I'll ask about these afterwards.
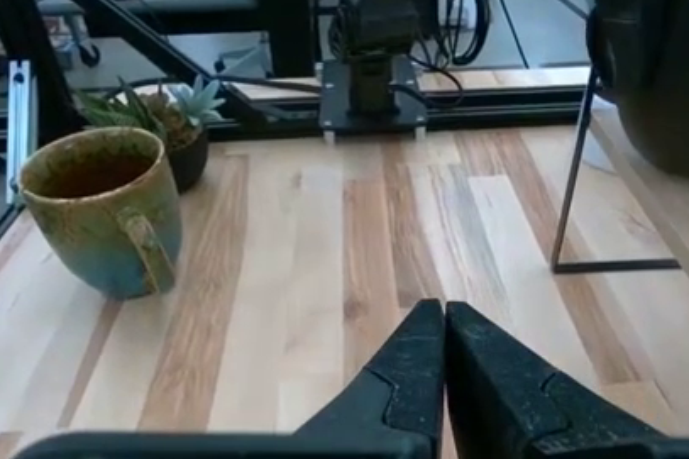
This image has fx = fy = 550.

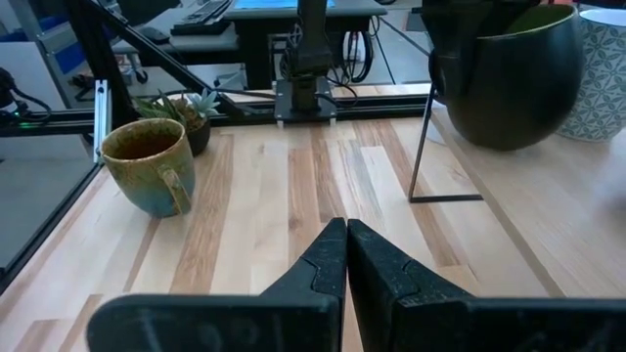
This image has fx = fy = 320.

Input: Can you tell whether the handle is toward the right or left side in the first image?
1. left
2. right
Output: 1.
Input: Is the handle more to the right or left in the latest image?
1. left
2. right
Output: 1.
